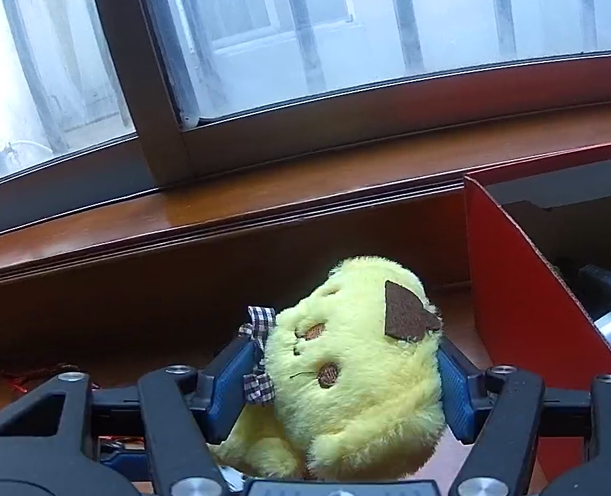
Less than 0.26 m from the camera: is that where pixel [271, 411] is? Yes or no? yes
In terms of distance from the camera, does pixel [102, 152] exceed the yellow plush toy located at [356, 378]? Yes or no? yes
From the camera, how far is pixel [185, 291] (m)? 0.383 m
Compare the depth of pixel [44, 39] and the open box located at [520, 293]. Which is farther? pixel [44, 39]
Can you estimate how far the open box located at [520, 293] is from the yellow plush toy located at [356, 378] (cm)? 14.8 cm
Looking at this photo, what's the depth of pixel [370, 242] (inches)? 14.0 in
